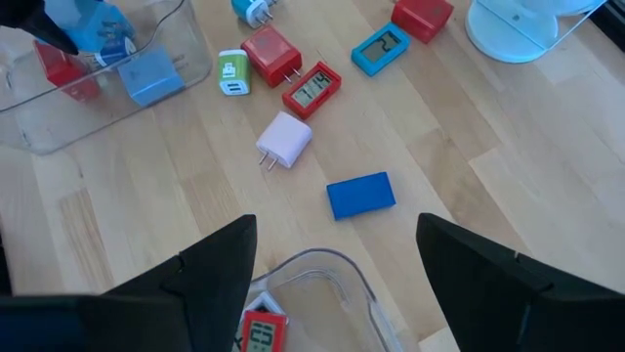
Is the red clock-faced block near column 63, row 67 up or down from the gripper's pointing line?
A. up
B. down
A.

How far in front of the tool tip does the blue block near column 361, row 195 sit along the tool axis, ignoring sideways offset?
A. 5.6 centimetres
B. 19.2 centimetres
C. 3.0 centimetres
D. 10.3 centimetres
B.

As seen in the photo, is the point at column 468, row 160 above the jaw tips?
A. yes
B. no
A.

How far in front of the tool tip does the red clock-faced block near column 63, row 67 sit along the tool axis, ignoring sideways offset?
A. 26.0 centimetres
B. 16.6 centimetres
A.

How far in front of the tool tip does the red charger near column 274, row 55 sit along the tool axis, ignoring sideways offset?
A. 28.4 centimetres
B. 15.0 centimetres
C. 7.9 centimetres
A.

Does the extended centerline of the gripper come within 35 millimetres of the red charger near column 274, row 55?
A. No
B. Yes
A.

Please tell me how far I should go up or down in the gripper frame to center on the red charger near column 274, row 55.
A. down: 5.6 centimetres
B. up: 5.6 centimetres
B.

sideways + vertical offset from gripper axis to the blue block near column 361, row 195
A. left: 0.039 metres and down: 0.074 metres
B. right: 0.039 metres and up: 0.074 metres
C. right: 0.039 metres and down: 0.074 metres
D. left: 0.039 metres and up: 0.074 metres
C.

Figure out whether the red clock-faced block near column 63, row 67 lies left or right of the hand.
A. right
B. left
B.

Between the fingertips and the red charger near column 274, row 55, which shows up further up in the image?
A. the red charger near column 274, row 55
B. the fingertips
A.

